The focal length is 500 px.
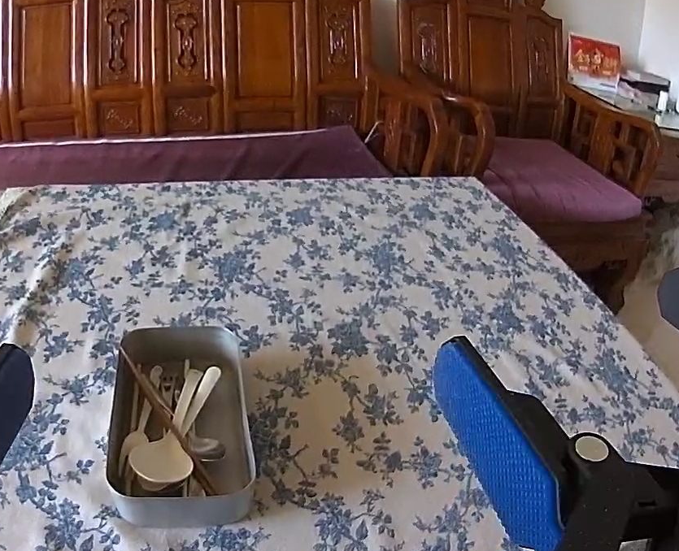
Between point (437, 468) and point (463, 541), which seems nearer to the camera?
point (463, 541)

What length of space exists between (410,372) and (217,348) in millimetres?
222

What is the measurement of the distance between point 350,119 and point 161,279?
1107mm

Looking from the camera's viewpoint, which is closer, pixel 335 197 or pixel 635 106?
pixel 335 197

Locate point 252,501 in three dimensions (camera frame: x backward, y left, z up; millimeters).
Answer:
(-397, 66, -197)

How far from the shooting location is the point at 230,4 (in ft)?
4.455

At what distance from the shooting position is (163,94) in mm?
1406

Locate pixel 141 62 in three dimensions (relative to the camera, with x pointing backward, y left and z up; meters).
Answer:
(-1.353, 0.600, 0.657)

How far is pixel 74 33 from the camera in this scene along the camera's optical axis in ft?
4.135

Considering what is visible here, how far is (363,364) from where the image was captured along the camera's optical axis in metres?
0.579

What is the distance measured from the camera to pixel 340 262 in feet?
2.462

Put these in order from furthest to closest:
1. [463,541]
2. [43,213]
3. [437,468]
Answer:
[43,213]
[437,468]
[463,541]

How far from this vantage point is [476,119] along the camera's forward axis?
1134mm

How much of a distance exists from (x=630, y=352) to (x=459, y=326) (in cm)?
27.0

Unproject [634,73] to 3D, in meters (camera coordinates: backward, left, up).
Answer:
(-1.730, -1.300, 0.769)

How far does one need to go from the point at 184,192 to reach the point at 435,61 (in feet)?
3.614

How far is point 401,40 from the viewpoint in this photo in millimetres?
1538

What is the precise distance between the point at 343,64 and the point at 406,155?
46.4 centimetres

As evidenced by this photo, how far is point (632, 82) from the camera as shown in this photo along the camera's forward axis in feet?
5.653

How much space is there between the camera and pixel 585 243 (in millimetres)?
1311

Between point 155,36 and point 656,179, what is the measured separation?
1702mm

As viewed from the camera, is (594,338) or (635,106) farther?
(635,106)

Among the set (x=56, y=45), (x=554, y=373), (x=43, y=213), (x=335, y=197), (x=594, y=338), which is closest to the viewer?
(x=554, y=373)
